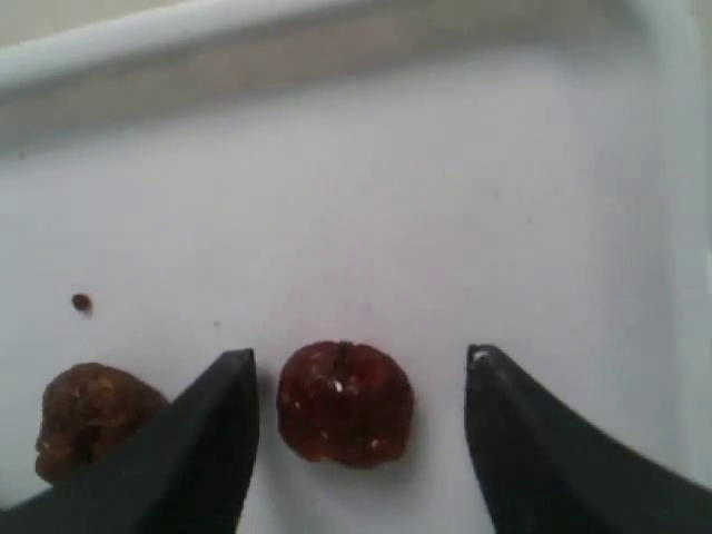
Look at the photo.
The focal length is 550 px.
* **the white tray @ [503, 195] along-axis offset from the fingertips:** 0.6 centimetres
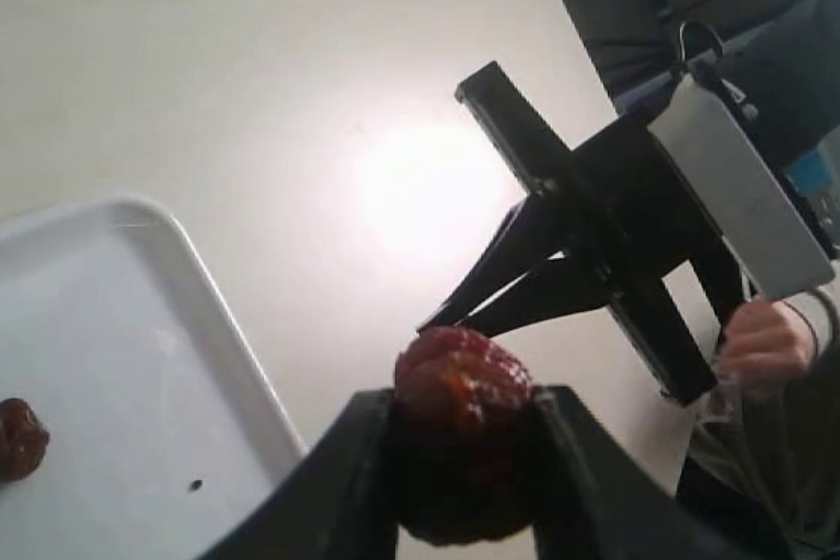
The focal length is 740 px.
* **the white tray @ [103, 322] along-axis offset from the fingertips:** 18.1 centimetres
